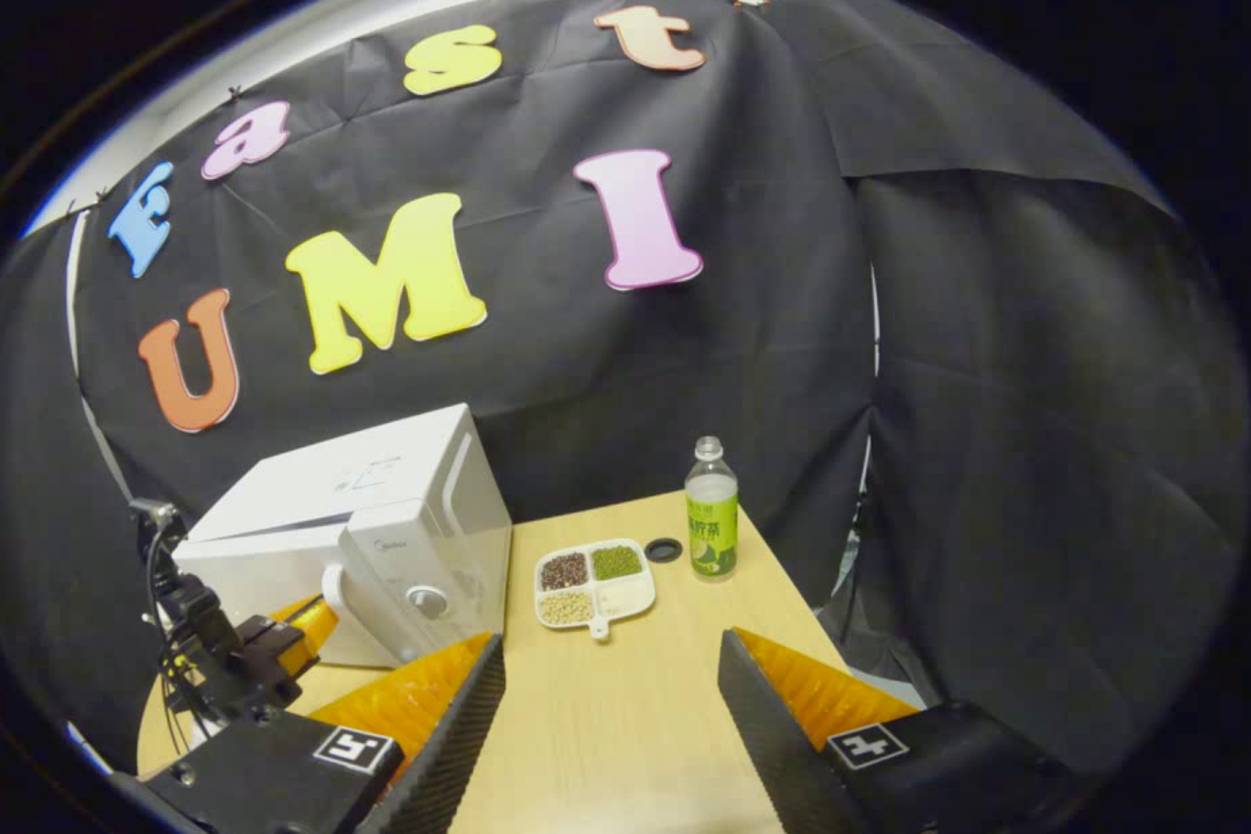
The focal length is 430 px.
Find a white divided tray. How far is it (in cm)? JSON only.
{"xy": [618, 596], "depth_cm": 52.7}
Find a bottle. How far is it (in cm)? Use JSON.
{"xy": [708, 478], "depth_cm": 45.5}
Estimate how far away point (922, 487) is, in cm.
69.3
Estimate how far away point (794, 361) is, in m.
0.744
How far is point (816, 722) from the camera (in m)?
0.079
